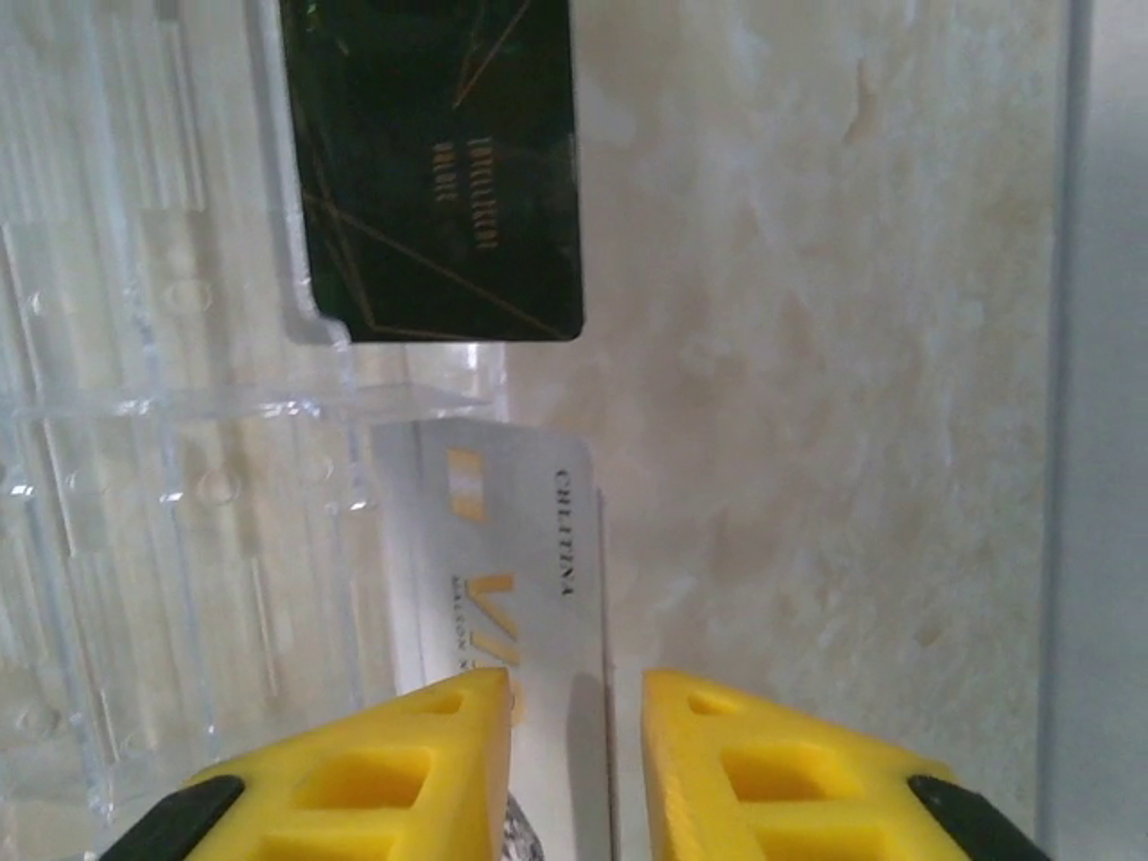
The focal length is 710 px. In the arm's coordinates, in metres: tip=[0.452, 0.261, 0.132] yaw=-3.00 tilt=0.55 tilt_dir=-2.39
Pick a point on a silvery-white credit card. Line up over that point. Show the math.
Silvery-white credit card: at (512, 540)
Going straight down, the gripper lands at: (556, 681)
Gap right in the image: about -0.003 m
Gap up in the image: about 0.019 m
Image right, in the arm's axes = (cos(yaw), sin(yaw)) = (cos(-3.00), sin(-3.00)) = (-0.990, -0.141)
Image up, in the arm's axes = (-sin(yaw), cos(yaw)) = (0.141, -0.990)
Move = gap right * image right + gap up * image up = -0.003 * (-0.990, -0.141) + 0.019 * (0.141, -0.990) = (0.006, -0.018) m
New position = tip + move = (0.452, 0.261) + (0.006, -0.018) = (0.458, 0.243) m
Length of the move = sqrt(0.006^2 + (-0.018)^2) = 0.019 m
Lined up to begin with (within 0.02 m)? 0.019 < 0.02, so yes
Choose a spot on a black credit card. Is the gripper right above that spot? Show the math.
Black credit card: at (440, 162)
Going straight down, the gripper lands at: (556, 681)
Gap right in the image: about -0.010 m
Gap up in the image: about 0.072 m
Image right, in the arm's axes = (cos(yaw), sin(yaw)) = (cos(-3.00), sin(-3.00)) = (-0.990, -0.141)
Image up, in the arm's axes = (-sin(yaw), cos(yaw)) = (0.141, -0.990)
Move = gap right * image right + gap up * image up = -0.010 * (-0.990, -0.141) + 0.072 * (0.141, -0.990) = (0.020, -0.070) m
New position = tip + move = (0.452, 0.261) + (0.020, -0.070) = (0.472, 0.191) m
Length of the move = sqrt(0.020^2 + (-0.070)^2) = 0.073 m
Lined up (within 0.02 m)? 0.073 >= 0.02, so no
